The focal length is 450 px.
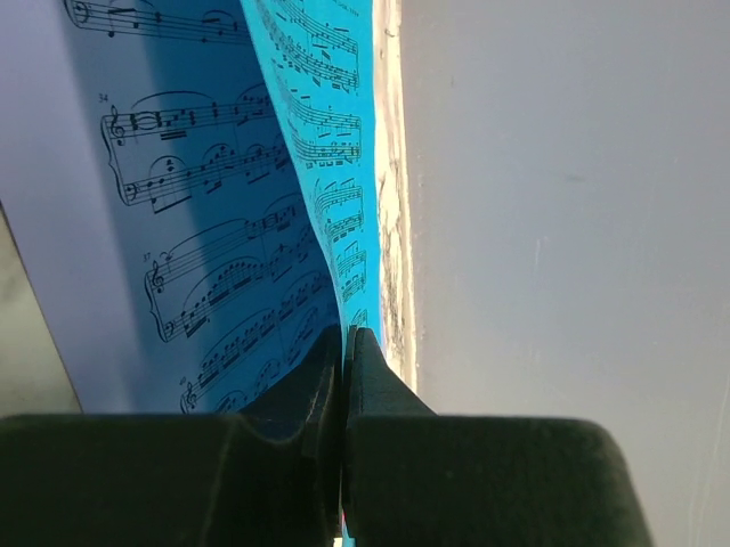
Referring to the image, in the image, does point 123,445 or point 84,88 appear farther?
point 84,88

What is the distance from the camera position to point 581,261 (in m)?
0.344

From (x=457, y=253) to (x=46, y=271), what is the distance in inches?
12.41

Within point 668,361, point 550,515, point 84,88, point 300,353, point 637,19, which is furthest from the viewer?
point 668,361

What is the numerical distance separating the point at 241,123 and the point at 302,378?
11.5 cm

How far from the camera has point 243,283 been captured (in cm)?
17.9

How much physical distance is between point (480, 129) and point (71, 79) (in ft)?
0.963

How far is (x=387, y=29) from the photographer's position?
0.290m

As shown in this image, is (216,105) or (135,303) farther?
(216,105)

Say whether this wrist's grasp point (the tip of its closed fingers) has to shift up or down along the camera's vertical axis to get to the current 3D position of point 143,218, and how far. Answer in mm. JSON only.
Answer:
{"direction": "up", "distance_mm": 37}

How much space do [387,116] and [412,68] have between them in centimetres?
7.8

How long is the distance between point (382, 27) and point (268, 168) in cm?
15.7

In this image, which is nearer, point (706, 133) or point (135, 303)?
point (135, 303)

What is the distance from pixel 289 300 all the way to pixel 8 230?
12.0 centimetres

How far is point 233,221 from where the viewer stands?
0.560ft

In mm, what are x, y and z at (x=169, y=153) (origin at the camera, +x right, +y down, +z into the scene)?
(-63, -40, 140)

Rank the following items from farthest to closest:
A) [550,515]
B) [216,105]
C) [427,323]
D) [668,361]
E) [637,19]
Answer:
[427,323]
[668,361]
[637,19]
[216,105]
[550,515]

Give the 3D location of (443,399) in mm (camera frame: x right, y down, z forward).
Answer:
(71, 116, 429)

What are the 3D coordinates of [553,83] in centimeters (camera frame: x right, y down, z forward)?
(13.3, -14.0, 31.8)

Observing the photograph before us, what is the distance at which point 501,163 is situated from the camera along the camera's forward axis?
1.140 feet

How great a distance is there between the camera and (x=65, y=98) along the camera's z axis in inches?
4.32

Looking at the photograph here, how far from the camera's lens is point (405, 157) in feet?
1.215

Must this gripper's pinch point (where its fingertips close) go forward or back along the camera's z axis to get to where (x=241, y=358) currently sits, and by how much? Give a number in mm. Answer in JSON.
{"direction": "forward", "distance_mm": 33}

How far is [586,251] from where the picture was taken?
34.0cm

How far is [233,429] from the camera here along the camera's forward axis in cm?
3.6

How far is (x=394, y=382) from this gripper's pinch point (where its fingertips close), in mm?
57

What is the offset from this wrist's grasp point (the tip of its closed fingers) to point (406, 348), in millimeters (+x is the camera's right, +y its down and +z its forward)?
(41, 44, 258)
